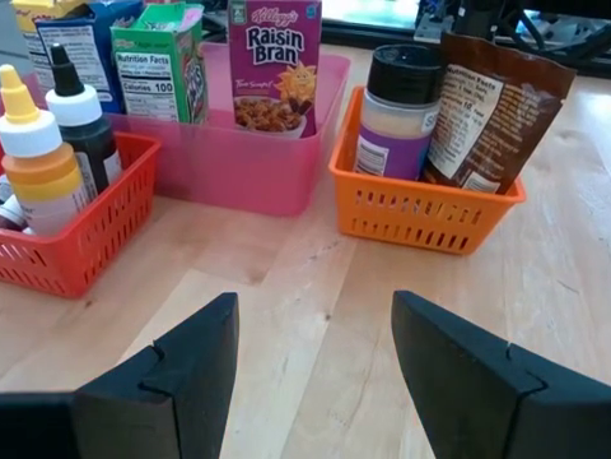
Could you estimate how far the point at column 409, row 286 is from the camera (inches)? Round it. 10 inches
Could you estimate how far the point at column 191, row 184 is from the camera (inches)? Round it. 12 inches
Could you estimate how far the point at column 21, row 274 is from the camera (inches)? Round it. 9 inches
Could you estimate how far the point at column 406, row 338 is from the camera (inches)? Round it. 4 inches
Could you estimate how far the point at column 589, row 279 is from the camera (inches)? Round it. 11 inches
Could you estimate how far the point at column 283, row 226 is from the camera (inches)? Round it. 12 inches
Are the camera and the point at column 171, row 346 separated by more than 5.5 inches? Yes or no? no
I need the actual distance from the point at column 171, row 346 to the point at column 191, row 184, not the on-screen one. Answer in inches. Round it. 10 inches
